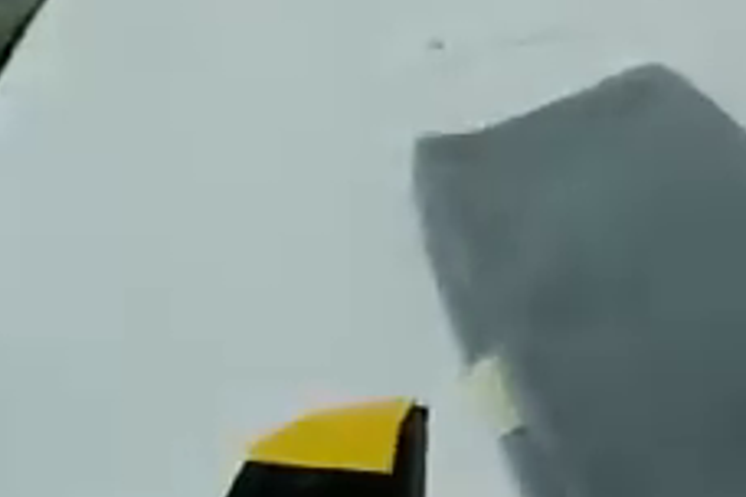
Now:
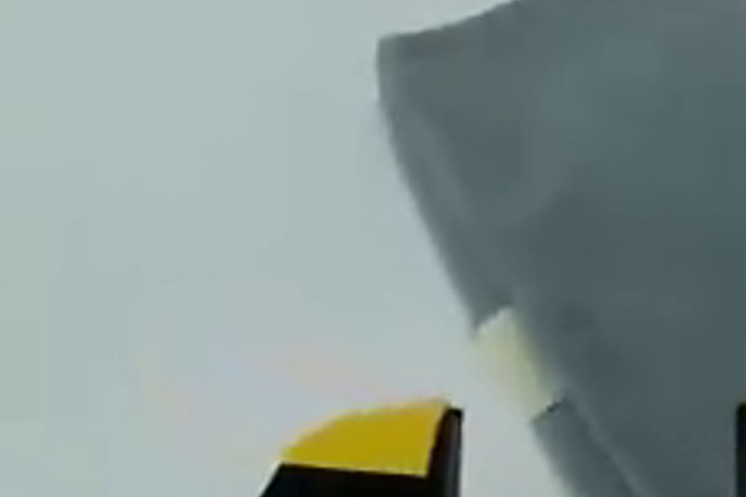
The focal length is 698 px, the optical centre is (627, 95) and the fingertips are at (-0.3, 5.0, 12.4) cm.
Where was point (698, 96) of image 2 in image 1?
[673, 203]
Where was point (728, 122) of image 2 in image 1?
[695, 227]
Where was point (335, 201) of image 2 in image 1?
[368, 269]
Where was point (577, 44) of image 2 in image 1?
[579, 153]
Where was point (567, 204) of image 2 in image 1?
[560, 284]
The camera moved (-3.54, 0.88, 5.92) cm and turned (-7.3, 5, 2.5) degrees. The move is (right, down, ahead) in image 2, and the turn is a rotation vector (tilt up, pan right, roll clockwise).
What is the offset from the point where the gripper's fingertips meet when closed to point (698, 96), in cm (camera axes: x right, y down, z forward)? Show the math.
In image 1: (673, 203)
Lens distortion: small
With the camera's turn undone = (673, 203) rotated by (7.3, -5, -2.5) degrees = (614, 112)
Parallax in x = 614 - 698 = -84 px
Pixels from centre = 614 - 627 = -13 px
Depth = (focal length * move right - pixels from centre * move ahead) / parallax = (698 * (-3.54) - (-13) * 5.92) / (-84) = (-2470.92 - (-76.96)) / (-84) = -2393.96 / (-84) = 28.5 cm
Right of the camera = (x - centre x) * depth / focal length = (698 - 627) * 28.5 / 698 = 2.9 cm
Down from the camera = (y - centre y) * depth / focal length = (96 - 95) * 28.5 / 698 = 0.0 cm
Offset = (right, down, depth) - fingertips = (2.9, 0.0, 28.5) - (-0.3, 5.0, 12.4) = (3.2, -5.0, 16.1) cm
Is that point where the fingertips would close? no
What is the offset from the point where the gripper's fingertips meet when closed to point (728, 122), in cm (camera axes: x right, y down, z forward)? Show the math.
In image 1: (695, 227)
Lens distortion: small
With the camera's turn undone = (695, 227) rotated by (7.3, -5, -2.5) degrees = (637, 134)
Parallax in x = 637 - 728 = -91 px
Pixels from centre = 637 - 627 = 10 px
Depth = (focal length * move right - pixels from centre * move ahead) / parallax = (698 * (-3.54) - 10 * 5.92) / (-91) = (-2470.92 - 59.2) / (-91) = -2530.12 / (-91) = 27.8 cm
Right of the camera = (x - centre x) * depth / focal length = (728 - 627) * 27.8 / 698 = 4.0 cm
Down from the camera = (y - centre y) * depth / focal length = (122 - 95) * 27.8 / 698 = 1.1 cm
Offset = (right, down, depth) - fingertips = (4.0, 1.1, 27.8) - (-0.3, 5.0, 12.4) = (4.3, -3.9, 15.4) cm
Is that point where the fingertips would close? no
